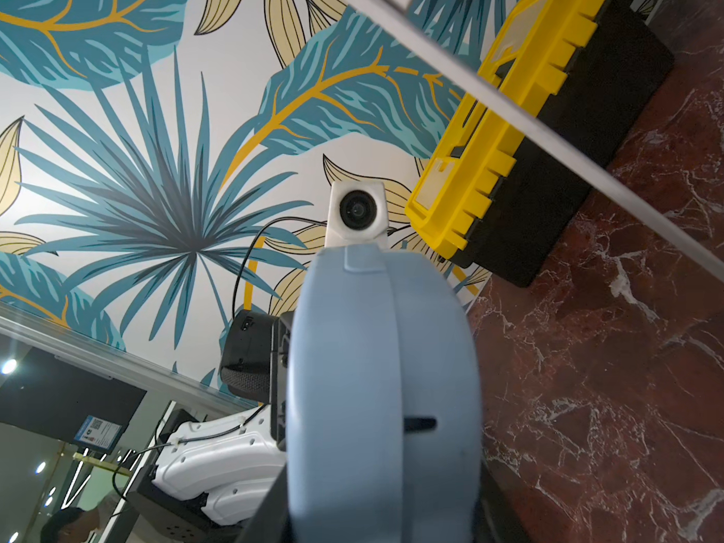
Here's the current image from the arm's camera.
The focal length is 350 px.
> Camera distance of the surface at 99,94? In mm, please.
Looks like 533 mm.
> How far is the surface at 153,73 from where the picture was taken? In mm, please.
Close to 529 mm.
> How far back from the lens is the surface at 154,93? In mm, please.
537 mm or so.
> Please compare the surface at 227,429 and the surface at 691,472 and say which is nearer to the camera.
The surface at 691,472 is closer to the camera.
> How far are the surface at 46,379 and the surface at 99,94 from each other? In mm, please.
The distance is about 551 mm.
> Which of the two, the surface at 278,166 or the surface at 46,379, is further from the camera?
Farther: the surface at 46,379
> how far apart the surface at 278,166 and the surface at 691,472
In mm, please.
Roughly 591 mm.
